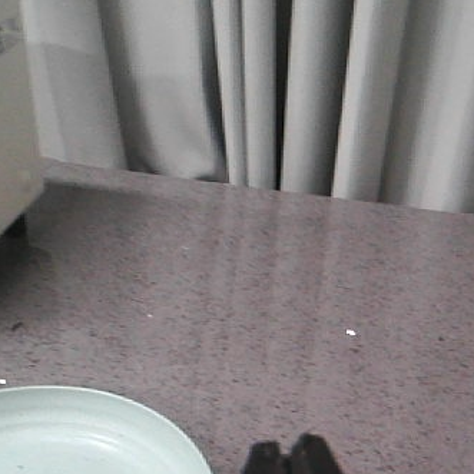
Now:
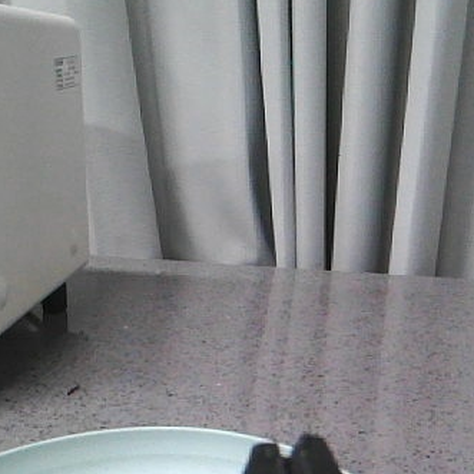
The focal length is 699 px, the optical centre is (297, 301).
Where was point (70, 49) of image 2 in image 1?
[9, 10]
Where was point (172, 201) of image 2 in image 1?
[134, 111]
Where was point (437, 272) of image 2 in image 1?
[380, 190]
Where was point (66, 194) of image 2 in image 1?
[14, 142]
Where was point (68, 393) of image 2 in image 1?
[11, 328]
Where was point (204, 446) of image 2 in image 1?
[94, 401]
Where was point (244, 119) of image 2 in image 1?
[197, 38]
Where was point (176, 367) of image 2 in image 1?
[106, 303]
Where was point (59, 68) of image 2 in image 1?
out of view
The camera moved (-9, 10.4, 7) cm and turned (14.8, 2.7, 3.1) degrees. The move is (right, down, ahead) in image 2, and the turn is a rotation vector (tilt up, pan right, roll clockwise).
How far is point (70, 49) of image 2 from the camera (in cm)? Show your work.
In image 1: (9, 10)
Lens distortion: small
With the camera's turn undone = (9, 10) rotated by (-14.8, -2.7, -3.1) degrees = (-20, 217)
Shift in y = 217 - 49 = 168 px
Pixels from centre = 217 - 301 = -84 px
Depth = (focal length · move down - pixels from centre · move ahead) / shift = (699 · 10.4 - (-84) · 7) / 168 = (7269.6 - (-588)) / 168 = 7857.6 / 168 = 46.8 cm
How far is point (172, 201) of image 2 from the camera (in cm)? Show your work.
In image 1: (134, 111)
Lens distortion: small
With the camera's turn undone = (134, 111) rotated by (-14.8, -2.7, -3.1) degrees = (100, 305)
Shift in y = 305 - 201 = 104 px
Pixels from centre = 305 - 301 = 4 px
Depth = (focal length · move down - pixels from centre · move ahead) / shift = (699 · 10.4 - 4 · 7) / 104 = (7269.6 - 28) / 104 = 7241.6 / 104 = 69.6 cm
